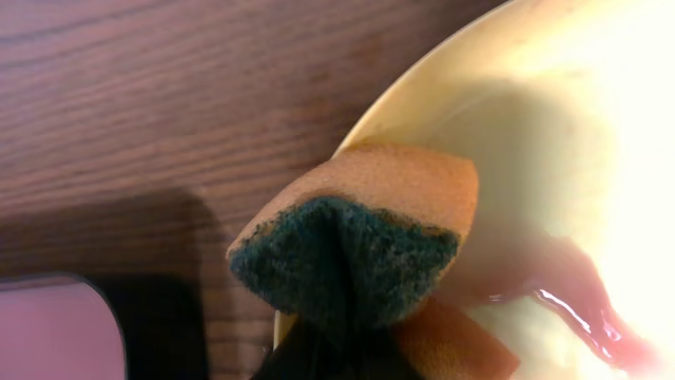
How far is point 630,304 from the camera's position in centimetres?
9.8

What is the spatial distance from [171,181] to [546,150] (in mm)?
142

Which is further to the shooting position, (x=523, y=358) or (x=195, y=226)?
(x=195, y=226)

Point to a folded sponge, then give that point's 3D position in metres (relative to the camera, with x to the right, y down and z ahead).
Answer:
(359, 243), at (0.004, 0.011, 0.069)

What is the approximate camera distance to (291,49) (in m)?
0.136

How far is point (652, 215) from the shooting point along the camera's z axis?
9.8 cm

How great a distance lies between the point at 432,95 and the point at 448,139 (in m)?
0.015

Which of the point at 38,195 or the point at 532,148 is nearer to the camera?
the point at 532,148

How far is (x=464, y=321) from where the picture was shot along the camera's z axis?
0.104 meters

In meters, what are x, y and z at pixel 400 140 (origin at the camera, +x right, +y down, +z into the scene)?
(0.019, -0.015, 0.106)

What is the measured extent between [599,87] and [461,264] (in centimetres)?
6.7

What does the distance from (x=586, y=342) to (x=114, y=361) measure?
0.176 m

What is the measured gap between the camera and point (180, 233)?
144 millimetres

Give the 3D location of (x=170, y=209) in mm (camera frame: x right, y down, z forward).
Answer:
(-72, 8, 146)

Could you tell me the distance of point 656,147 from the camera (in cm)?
9.8

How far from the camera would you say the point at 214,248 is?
0.140m

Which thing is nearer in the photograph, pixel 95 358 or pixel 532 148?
pixel 532 148

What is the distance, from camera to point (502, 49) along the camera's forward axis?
0.099 meters
